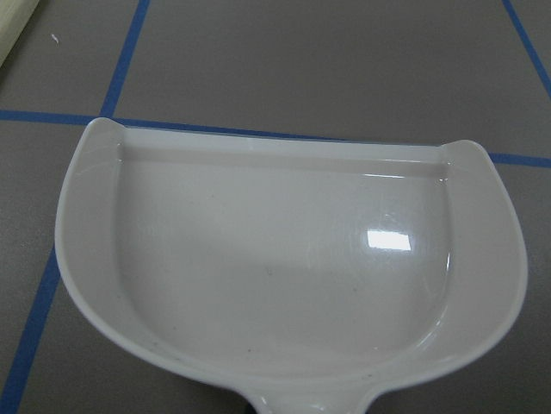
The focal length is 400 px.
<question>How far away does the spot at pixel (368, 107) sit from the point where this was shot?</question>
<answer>Depth: 34.3cm.</answer>
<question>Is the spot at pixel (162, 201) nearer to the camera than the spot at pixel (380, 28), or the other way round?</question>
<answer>The closer one is the spot at pixel (162, 201).</answer>
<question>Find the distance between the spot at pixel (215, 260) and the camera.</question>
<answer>It's about 24.4cm away.</answer>
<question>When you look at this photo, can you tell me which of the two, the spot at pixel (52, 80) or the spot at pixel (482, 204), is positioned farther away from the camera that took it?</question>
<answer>The spot at pixel (52, 80), it's more distant.</answer>
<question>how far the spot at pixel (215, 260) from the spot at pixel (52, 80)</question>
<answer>Somewhere around 21.1cm.</answer>
